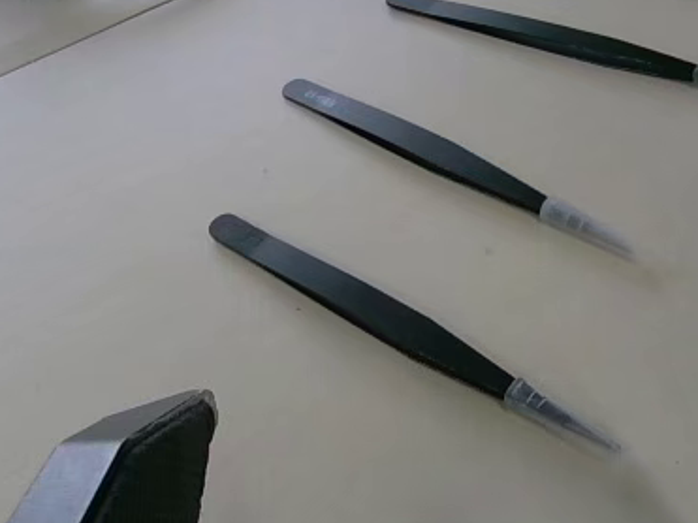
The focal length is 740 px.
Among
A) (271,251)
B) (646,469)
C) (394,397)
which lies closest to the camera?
(646,469)

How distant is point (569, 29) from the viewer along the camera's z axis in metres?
0.216

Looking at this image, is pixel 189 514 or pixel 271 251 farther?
pixel 271 251

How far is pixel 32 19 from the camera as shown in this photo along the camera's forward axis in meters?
0.300

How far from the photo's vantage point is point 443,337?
158 mm

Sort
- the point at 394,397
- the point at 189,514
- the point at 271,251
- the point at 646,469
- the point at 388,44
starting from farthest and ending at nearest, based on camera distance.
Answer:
the point at 388,44, the point at 271,251, the point at 394,397, the point at 646,469, the point at 189,514

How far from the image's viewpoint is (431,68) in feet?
0.728

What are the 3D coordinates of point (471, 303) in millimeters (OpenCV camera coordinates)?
(27, 10, 164)

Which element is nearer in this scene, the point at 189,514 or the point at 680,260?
the point at 189,514

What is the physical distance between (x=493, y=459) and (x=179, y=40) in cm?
19.0

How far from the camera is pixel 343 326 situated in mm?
169

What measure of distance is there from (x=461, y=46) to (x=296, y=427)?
12.9 centimetres

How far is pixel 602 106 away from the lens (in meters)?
0.195

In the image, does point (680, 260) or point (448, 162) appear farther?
point (448, 162)

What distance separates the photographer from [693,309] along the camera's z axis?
0.490 ft

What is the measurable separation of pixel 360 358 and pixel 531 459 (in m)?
0.044

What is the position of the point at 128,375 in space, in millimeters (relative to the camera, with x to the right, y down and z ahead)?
(-51, 27, 175)

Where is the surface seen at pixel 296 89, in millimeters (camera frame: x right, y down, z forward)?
(-15, -51, 229)

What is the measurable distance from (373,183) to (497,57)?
0.188ft

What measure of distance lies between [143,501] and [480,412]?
0.283 feet

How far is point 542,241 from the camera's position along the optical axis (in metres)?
0.171

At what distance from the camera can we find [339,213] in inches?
7.57

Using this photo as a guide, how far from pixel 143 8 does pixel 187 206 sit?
0.112 meters
